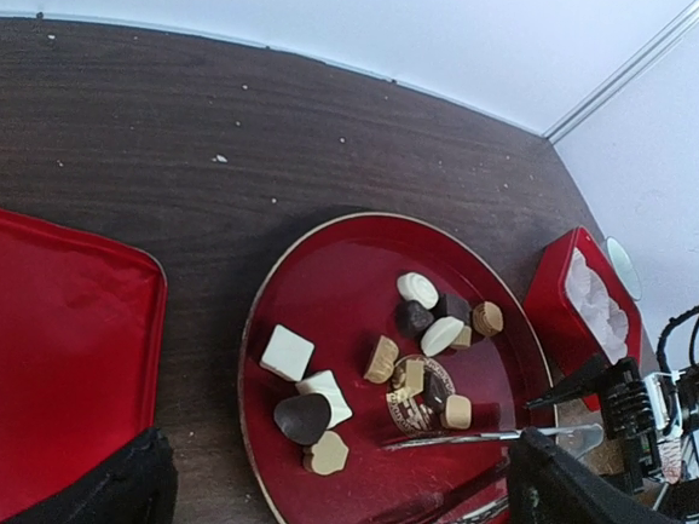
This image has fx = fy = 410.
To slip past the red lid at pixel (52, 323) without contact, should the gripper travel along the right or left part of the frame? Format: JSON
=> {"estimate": "right"}
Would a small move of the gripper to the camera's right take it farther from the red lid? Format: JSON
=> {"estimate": "yes"}
